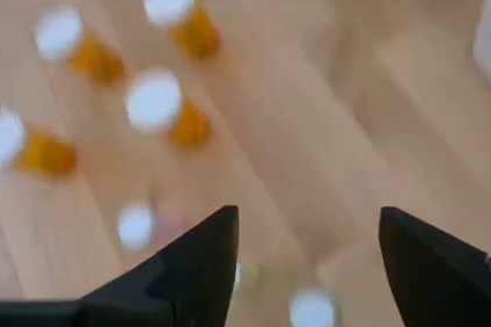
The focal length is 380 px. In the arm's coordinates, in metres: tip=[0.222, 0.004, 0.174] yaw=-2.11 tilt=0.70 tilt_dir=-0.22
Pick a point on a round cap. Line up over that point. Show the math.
Round cap: at (59, 24)
Going straight down, the gripper lands at: (358, 252)
Error right in the picture ≈ -0.244 m
Error up in the picture ≈ 0.195 m
Picture right, in the arm's axes = (cos(yaw), sin(yaw)) = (cos(-2.11), sin(-2.11)) = (-0.513, -0.858)
Picture up, in the arm's axes = (-sin(yaw), cos(yaw)) = (0.858, -0.513)
Move = error right · picture right + error up · picture up = -0.244 · (-0.513, -0.858) + 0.195 · (0.858, -0.513) = (0.292, 0.109) m
Target = tip + move = (0.222, 0.004) + (0.292, 0.109) = (0.514, 0.113) m
Length of the move = √(0.292² + 0.109²) = 0.312 m
Lined up before moving (within 0.02 m)? 0.312 ≥ 0.02, so no
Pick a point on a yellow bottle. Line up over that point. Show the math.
Yellow bottle: at (175, 12)
Going straight down, the gripper lands at: (358, 252)
Error right in the picture ≈ -0.131 m
Error up in the picture ≈ 0.190 m
Picture right, in the arm's axes = (cos(yaw), sin(yaw)) = (cos(-2.11), sin(-2.11)) = (-0.513, -0.858)
Picture up, in the arm's axes = (-sin(yaw), cos(yaw)) = (0.858, -0.513)
Move = error right · picture right + error up · picture up = -0.131 · (-0.513, -0.858) + 0.190 · (0.858, -0.513) = (0.230, 0.015) m
Target = tip + move = (0.222, 0.004) + (0.230, 0.015) = (0.452, 0.019) m
Length of the move = √(0.230² + 0.015²) = 0.230 m
Lined up before moving (within 0.02 m)? 0.230 ≥ 0.02, so no
